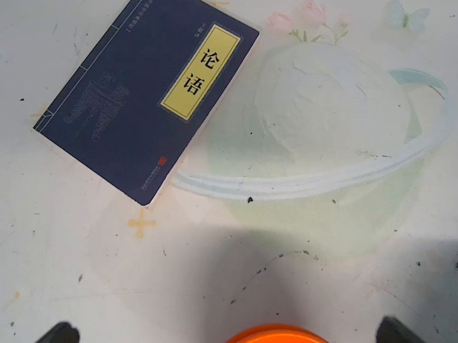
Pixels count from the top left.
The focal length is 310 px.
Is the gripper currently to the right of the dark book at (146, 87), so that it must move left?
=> Yep
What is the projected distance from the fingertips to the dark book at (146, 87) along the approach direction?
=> 0.212 meters
